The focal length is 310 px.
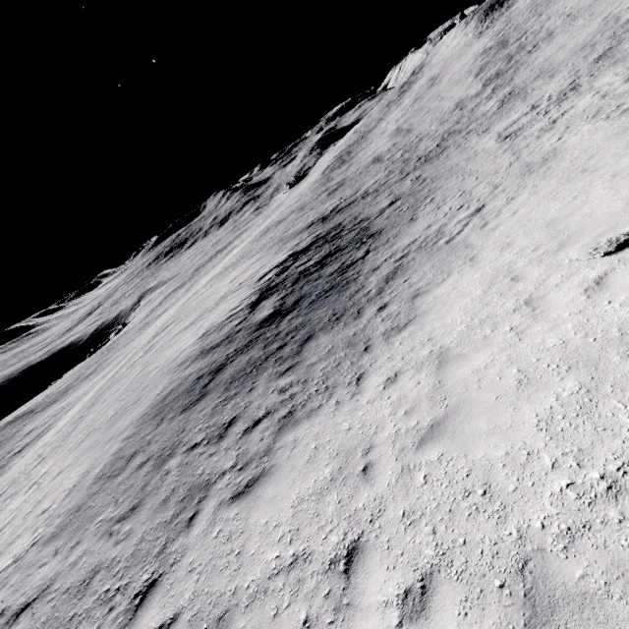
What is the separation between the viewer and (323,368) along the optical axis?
9430 mm

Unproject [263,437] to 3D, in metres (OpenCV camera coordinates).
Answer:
(-1.28, 3.12, 7.95)

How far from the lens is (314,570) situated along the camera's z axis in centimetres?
440

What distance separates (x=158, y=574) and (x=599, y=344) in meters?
8.48

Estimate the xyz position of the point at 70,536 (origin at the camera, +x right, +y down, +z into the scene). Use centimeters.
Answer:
(-666, 604, 857)

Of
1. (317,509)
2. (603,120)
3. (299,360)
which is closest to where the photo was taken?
(317,509)

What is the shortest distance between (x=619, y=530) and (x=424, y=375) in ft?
12.6

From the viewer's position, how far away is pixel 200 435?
946 cm

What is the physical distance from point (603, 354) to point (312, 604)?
5.25 metres

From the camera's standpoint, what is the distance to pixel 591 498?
3203mm

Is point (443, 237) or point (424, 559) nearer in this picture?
point (424, 559)

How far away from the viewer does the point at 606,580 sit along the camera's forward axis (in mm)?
2680

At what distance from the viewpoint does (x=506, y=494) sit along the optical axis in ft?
12.2

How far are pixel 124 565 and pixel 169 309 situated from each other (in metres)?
55.2

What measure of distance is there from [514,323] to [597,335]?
1525 mm

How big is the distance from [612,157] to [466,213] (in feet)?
16.8

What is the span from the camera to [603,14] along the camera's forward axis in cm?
2908

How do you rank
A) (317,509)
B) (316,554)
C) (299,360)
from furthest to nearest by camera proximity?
(299,360), (317,509), (316,554)

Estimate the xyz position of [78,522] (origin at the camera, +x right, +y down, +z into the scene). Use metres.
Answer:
(-6.71, 5.90, 8.92)

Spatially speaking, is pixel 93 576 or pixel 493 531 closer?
pixel 493 531

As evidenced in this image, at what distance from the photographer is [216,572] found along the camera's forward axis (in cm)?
523

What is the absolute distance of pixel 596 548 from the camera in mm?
2879

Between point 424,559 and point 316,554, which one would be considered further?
point 316,554
